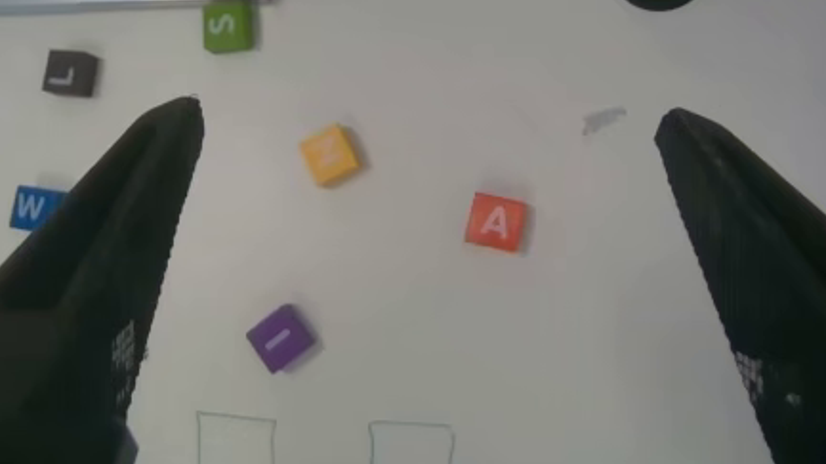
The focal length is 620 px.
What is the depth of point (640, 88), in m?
0.37
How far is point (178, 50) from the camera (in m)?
0.43
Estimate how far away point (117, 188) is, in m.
0.10
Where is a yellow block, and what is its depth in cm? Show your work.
Position in the image: (329, 157)
Opposite edges: (319, 134), (341, 178)
Size in the image = √((341 - 319)² + (178 - 134)²) = 49 px
Physical size ≈ 3.1 cm
Distance from the camera = focal length · physical size / size in the image = 620 · 3.1 / 49 = 39.2 cm
